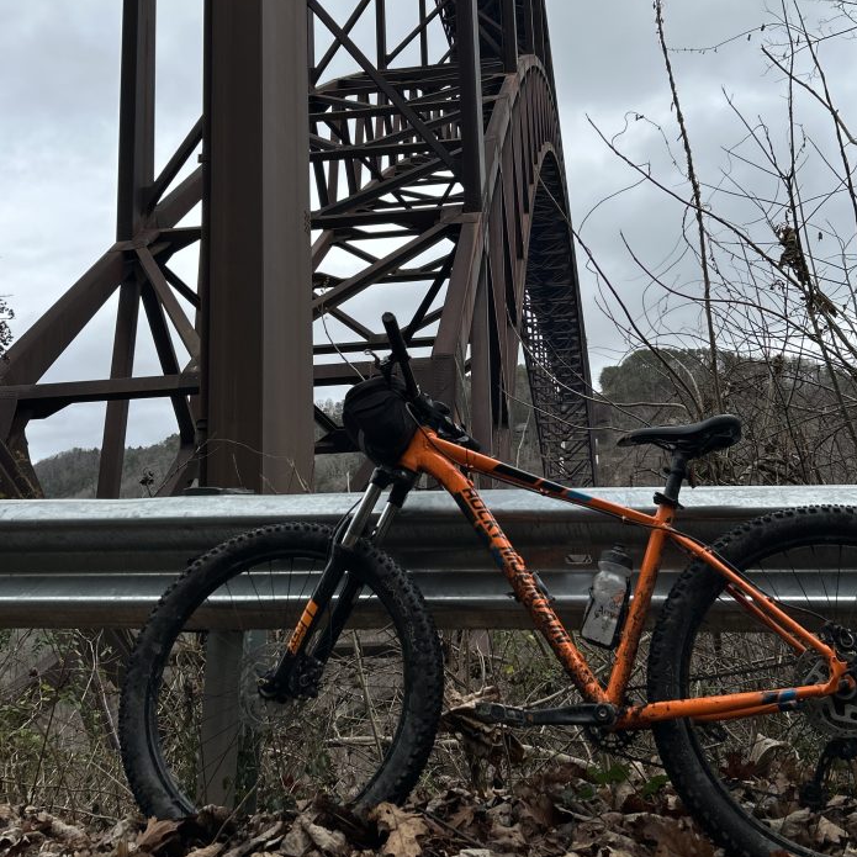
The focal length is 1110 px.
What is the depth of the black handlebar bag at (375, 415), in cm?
293.8
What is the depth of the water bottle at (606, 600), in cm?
269.3
